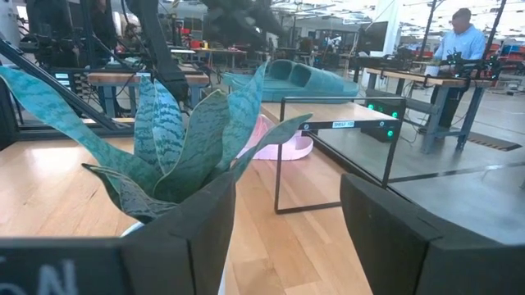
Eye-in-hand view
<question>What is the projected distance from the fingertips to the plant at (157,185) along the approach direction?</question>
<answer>6.8 cm</answer>
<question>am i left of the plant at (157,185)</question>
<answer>nope</answer>
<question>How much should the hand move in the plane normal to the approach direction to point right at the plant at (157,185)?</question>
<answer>8.3 cm left and 3.4 cm down</answer>
